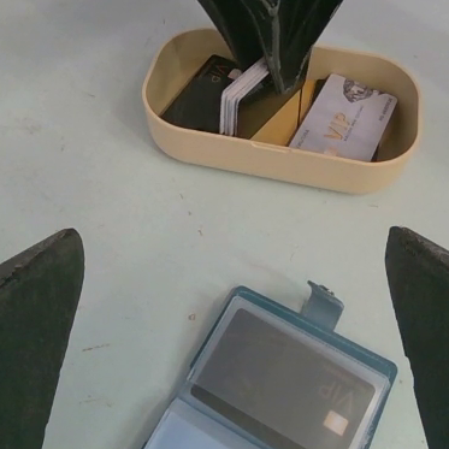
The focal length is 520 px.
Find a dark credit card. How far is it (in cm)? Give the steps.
Position in the image: (270, 383)
Edge pixels: (212, 351), (354, 435)
Size in the image = sqrt((354 - 212)^2 + (435 - 351)^2) = 165 px
Real size: about 8.5 cm
Distance = focal length * real size / size in the image = 520 * 8.5 / 165 = 26.8 cm
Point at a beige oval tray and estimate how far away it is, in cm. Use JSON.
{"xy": [260, 157], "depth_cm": 33.6}
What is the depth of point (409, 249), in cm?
12.9
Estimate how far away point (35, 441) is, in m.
0.114
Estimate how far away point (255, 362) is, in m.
0.281
